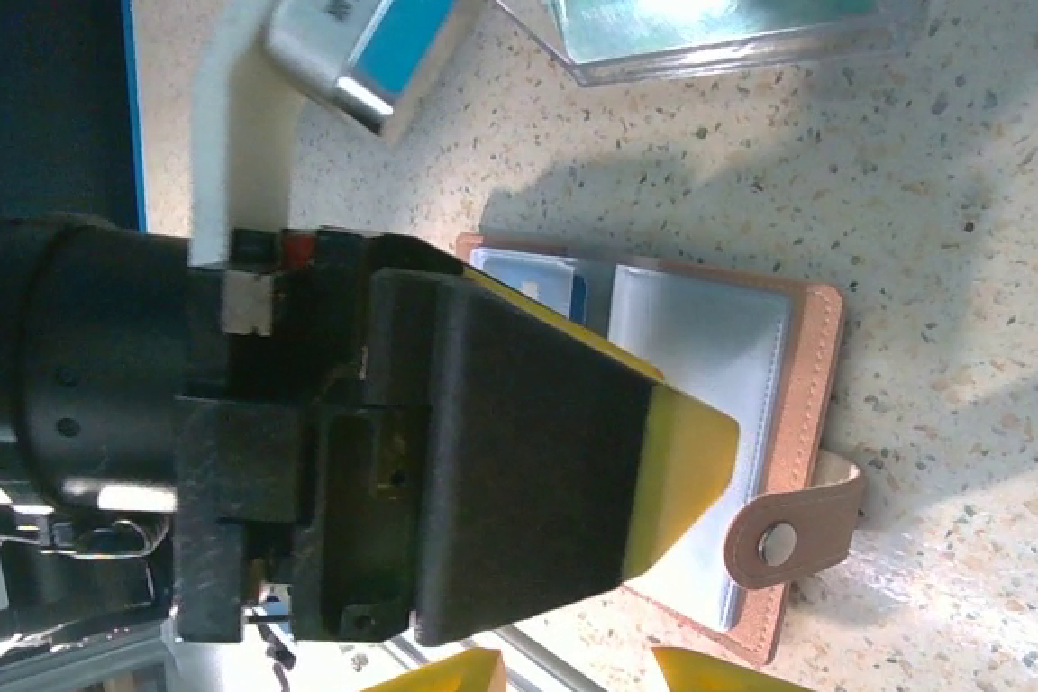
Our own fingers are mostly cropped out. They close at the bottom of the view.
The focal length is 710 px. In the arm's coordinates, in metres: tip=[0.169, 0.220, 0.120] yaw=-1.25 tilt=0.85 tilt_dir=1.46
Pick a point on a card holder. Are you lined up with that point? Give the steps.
Card holder: at (781, 527)
Going straight down, the gripper lands at: (905, 518)
Gap right in the picture ≈ -0.011 m
Gap up in the picture ≈ 0.004 m
Picture right, in the arm's axes = (cos(yaw), sin(yaw)) = (cos(-1.25), sin(-1.25)) = (0.315, -0.949)
Picture up, in the arm's axes = (-sin(yaw), cos(yaw)) = (0.949, 0.315)
Move = gap right × picture right + gap up × picture up = -0.011 × (0.315, -0.949) + 0.004 × (0.949, 0.315) = (0.000, 0.012) m
Goal = tip + move = (0.169, 0.220) + (0.000, 0.012) = (0.169, 0.232) m
Length of the move = √(0.000² + 0.012²) = 0.012 m
Lined up (within 0.02 m)? 0.012 < 0.02, so yes
